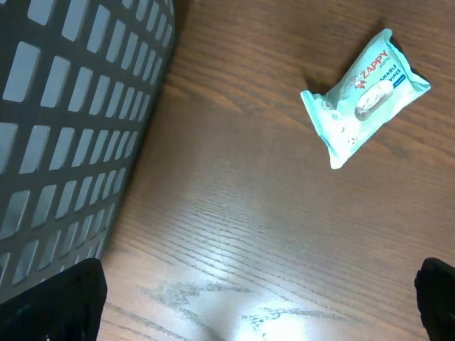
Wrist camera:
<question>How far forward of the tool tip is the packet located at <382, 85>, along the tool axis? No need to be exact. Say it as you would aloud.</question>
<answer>twenty-three centimetres</answer>
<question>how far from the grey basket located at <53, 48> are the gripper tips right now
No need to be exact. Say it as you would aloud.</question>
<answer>fifteen centimetres</answer>
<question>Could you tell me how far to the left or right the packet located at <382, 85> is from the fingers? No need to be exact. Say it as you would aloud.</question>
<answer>right: eleven centimetres</answer>
